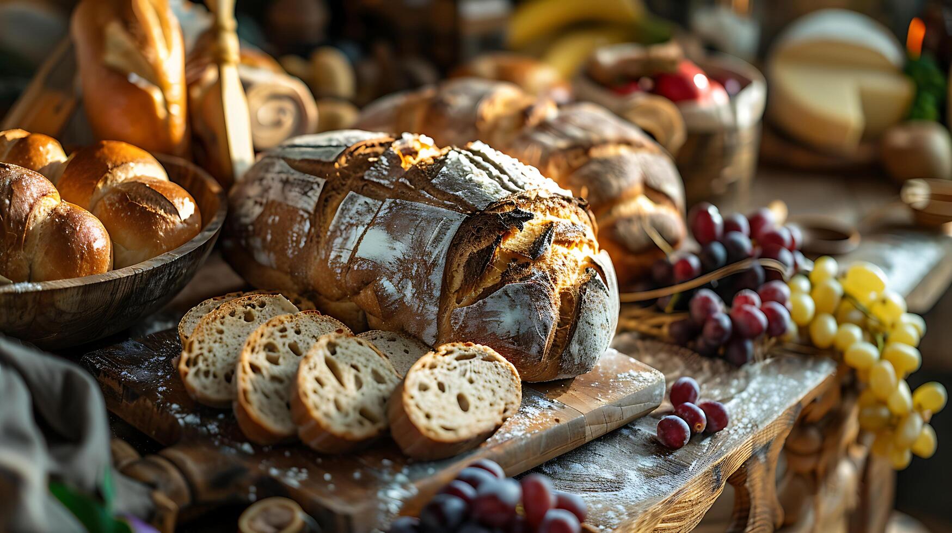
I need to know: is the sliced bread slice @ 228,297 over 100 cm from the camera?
No.

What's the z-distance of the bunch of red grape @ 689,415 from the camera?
About 76.7 cm.

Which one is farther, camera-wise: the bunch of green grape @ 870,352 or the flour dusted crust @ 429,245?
The bunch of green grape.

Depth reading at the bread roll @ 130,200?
About 77.4 cm.

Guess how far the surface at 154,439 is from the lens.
About 71.5 cm.

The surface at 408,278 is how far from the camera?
About 76.7 cm.

